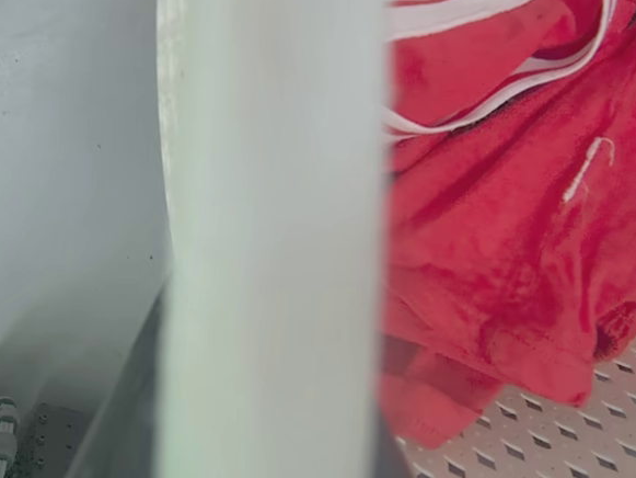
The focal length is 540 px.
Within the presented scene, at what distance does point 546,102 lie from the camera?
0.225 meters

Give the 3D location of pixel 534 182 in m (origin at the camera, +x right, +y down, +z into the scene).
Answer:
(0.088, -0.023, 0.229)

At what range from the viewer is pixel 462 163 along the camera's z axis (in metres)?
0.226

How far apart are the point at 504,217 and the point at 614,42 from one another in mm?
79

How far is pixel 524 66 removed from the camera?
216 millimetres

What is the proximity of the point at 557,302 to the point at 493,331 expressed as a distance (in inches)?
1.13

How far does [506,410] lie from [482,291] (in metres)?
0.062

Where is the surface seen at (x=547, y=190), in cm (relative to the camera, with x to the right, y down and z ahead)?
(9.4, -2.0, 23.1)

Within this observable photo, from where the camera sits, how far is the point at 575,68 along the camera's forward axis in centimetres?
21.5

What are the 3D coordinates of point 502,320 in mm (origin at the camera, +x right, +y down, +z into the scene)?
(76, 34, 235)

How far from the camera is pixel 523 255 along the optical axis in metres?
0.235

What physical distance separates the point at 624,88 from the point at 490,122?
0.169 feet

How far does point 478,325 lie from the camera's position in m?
0.235

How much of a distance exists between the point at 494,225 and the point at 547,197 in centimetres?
2.4

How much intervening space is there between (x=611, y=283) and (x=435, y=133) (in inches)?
3.86

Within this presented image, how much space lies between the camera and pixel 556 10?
0.211 metres

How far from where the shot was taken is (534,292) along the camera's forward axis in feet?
0.773

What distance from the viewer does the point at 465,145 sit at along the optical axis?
8.79 inches
